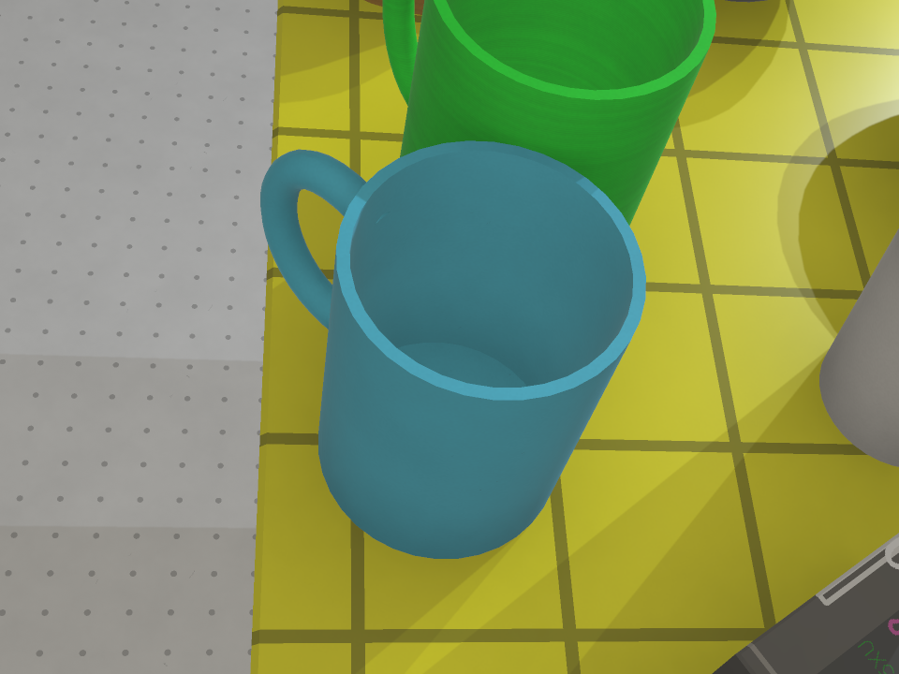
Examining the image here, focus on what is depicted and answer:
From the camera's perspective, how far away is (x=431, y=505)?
293mm

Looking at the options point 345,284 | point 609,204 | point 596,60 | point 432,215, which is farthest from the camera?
point 596,60

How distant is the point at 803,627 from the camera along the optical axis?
28.6 centimetres

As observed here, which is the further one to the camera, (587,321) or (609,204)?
(587,321)

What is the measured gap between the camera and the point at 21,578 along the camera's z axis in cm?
106.4

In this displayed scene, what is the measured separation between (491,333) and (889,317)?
0.362 ft

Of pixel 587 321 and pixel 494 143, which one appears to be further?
pixel 587 321

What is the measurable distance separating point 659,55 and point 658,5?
14 millimetres

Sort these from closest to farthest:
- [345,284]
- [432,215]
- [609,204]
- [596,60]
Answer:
[345,284] < [609,204] < [432,215] < [596,60]

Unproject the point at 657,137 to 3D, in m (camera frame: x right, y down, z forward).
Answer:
(0.052, -0.050, 0.292)

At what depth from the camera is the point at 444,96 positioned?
288 mm

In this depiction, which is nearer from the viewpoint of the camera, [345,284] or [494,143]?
[345,284]

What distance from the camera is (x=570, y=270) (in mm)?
300

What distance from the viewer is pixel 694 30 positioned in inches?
11.57

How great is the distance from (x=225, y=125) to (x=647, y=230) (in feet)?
3.45

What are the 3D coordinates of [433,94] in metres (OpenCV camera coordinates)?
(-0.004, -0.060, 0.292)

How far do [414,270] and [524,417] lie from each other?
7.7 cm

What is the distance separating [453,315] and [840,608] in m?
0.13

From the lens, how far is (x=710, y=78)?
435mm

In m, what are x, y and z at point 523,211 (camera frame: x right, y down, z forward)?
(0.019, -0.032, 0.296)

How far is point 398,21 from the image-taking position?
1.178 ft

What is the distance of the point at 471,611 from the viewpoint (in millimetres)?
316

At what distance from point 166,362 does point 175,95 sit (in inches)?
14.30
